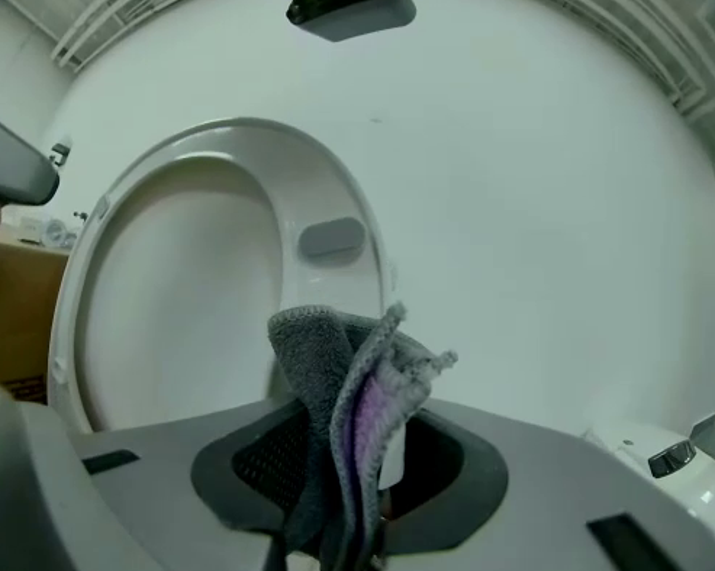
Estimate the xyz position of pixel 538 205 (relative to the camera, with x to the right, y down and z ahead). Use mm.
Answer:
(368, -164, 356)

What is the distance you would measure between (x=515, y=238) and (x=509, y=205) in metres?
0.07

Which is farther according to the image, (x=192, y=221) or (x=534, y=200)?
(x=534, y=200)

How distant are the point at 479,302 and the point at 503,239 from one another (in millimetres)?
128

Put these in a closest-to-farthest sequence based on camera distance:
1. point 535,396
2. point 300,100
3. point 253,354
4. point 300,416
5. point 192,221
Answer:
point 300,416 < point 253,354 < point 192,221 < point 535,396 < point 300,100

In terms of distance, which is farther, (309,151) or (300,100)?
(300,100)

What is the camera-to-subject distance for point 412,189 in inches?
14.60

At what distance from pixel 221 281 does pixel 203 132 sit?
0.16m

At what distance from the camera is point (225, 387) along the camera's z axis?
0.386 ft

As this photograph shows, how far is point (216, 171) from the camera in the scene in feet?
0.49

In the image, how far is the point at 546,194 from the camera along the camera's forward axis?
1.173 feet

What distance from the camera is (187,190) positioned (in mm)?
150

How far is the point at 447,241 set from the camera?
35.9 centimetres

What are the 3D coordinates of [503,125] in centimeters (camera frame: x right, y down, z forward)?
(33.4, -36.5, 37.8)

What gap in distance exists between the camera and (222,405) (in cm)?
11.6

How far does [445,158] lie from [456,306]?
0.928ft

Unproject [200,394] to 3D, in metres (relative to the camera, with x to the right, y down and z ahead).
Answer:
(-0.104, 0.073, 0.118)

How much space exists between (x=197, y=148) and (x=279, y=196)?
11.7cm

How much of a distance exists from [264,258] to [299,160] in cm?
8.0

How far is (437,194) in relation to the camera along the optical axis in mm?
368

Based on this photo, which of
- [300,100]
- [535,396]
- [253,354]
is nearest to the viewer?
[253,354]

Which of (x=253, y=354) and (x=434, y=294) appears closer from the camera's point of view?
(x=253, y=354)

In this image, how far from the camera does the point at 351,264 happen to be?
0.419 ft
